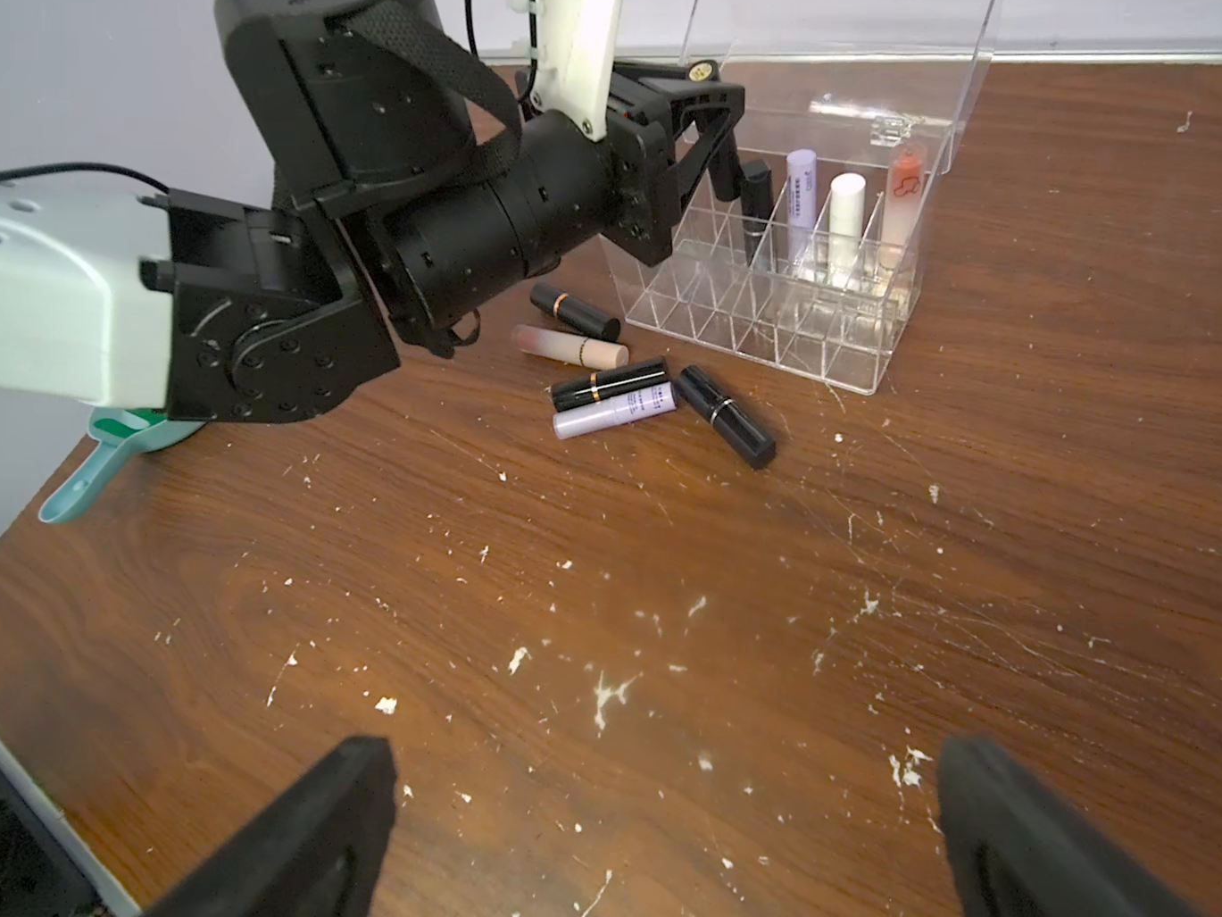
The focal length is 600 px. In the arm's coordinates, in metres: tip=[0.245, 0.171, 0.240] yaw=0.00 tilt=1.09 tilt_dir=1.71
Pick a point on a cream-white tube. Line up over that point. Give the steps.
Cream-white tube: pixel (565, 347)
Spot straight below the gripper: (772, 842)
Gap right in the picture ≈ -0.111 m
Gap up in the picture ≈ 0.280 m
Picture right, in the arm's axes = (cos(yaw), sin(yaw)) = (cos(0.00), sin(0.00)) = (1.000, 0.000)
Picture up, in the arm's axes = (-sin(yaw), cos(yaw)) = (0.000, 1.000)
Move = gap right × picture right + gap up × picture up = -0.111 × (1.000, 0.000) + 0.280 × (0.000, 1.000) = (-0.111, 0.280) m
New position = tip + move = (0.245, 0.171) + (-0.111, 0.280) = (0.134, 0.451) m
Distance to move = √((-0.111)² + 0.280²) = 0.301 m
Lined up before moving (within 0.02 m)? 0.301 ≥ 0.02, so no
